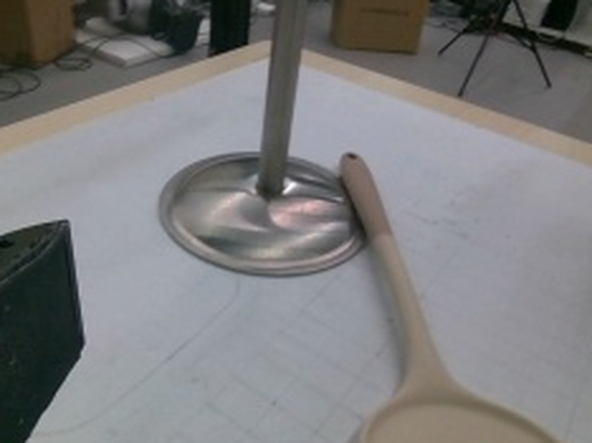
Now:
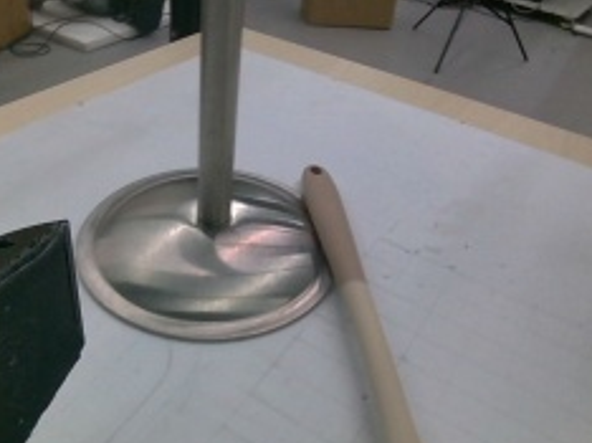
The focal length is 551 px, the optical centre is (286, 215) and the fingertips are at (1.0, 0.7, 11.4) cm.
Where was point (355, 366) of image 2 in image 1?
[383, 299]
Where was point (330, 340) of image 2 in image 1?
[363, 280]
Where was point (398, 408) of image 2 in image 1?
[417, 322]
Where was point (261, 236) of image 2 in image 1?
[304, 207]
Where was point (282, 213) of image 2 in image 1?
[322, 190]
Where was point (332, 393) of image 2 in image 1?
[365, 316]
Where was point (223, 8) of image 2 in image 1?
[292, 18]
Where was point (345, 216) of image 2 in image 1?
[376, 190]
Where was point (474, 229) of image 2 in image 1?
[485, 208]
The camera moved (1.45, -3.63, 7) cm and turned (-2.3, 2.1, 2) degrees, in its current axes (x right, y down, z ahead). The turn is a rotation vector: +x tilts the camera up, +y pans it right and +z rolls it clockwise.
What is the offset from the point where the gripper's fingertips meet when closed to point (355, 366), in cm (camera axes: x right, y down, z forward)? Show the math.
Same point in image 1: (383, 299)
Lens distortion: small
With the camera's turn undone = (383, 299) rotated by (2.3, -2.1, -2) degrees = (364, 273)
Parallax in y = 273 - 366 = -93 px
Pixels from centre = 273 - 215 = 58 px
Depth = (focal length * move down - pixels from centre * move ahead) / parallax = (551 * (-3.63) - 58 * 7) / (-93) = (-2000.13 - 406) / (-93) = -2406.13 / (-93) = 25.9 cm
Right of the camera = (x - centre x) * depth / focal length = (355 - 286) * 25.9 / 551 = 3.2 cm
Down from the camera = (y - centre y) * depth / focal length = (366 - 215) * 25.9 / 551 = 7.1 cm
Offset = (right, down, depth) - fingertips = (3.2, 7.1, 25.9) - (1.0, 0.7, 11.4) = (2.2, 6.4, 14.5) cm
Between the fingers? no
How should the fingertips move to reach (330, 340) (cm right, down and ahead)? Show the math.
Same point in image 1: (363, 280)
Lens distortion: small
With the camera's turn undone = (363, 280) rotated by (2.3, -2.1, -2) degrees = (344, 255)
Parallax in y = 255 - 340 = -85 px
Pixels from centre = 255 - 215 = 40 px
Depth = (focal length * move down - pixels from centre * move ahead) / parallax = (551 * (-3.63) - 40 * 7) / (-85) = (-2000.13 - 280) / (-85) = -2280.13 / (-85) = 26.8 cm
Right of the camera = (x - centre x) * depth / focal length = (330 - 286) * 26.8 / 551 = 2.1 cm
Down from the camera = (y - centre y) * depth / focal length = (340 - 215) * 26.8 / 551 = 6.1 cm
Offset = (right, down, depth) - fingertips = (2.1, 6.1, 26.8) - (1.0, 0.7, 11.4) = (1.1, 5.4, 15.4) cm
Between the fingers? no
